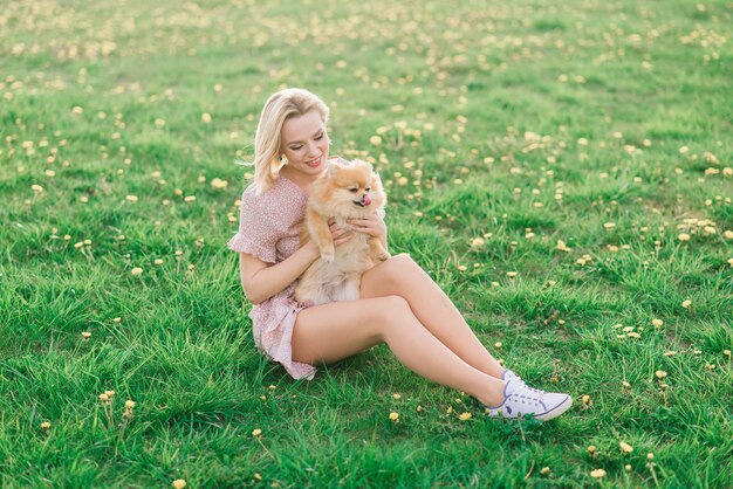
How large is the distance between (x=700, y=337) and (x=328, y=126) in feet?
12.8

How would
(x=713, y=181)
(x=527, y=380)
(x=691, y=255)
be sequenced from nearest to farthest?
(x=527, y=380) < (x=691, y=255) < (x=713, y=181)

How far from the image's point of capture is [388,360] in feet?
11.0

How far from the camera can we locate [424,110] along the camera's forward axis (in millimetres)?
6871

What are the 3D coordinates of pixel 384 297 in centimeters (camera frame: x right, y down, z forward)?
(8, 23, 302)

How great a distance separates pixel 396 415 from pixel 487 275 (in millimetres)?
1485

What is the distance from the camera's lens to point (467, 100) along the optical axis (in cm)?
709

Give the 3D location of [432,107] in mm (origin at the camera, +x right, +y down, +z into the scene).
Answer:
(652, -1355, 6945)

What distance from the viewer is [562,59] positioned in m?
8.38

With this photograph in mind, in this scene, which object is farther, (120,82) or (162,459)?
(120,82)

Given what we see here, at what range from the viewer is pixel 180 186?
511cm

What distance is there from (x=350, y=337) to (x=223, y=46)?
7017 mm

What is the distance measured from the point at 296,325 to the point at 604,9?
9.05 metres

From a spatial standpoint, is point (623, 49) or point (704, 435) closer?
point (704, 435)

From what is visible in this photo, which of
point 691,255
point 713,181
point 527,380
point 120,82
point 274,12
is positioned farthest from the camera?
point 274,12

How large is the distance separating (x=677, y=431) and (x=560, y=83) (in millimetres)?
5347

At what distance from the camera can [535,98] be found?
7.04m

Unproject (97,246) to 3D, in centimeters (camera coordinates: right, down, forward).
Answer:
(-165, 1, 434)

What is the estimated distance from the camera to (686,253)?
420 cm

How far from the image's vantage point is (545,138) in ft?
19.4

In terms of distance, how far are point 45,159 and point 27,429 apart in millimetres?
3169

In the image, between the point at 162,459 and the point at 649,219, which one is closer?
the point at 162,459

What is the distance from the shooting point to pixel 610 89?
7.38 metres
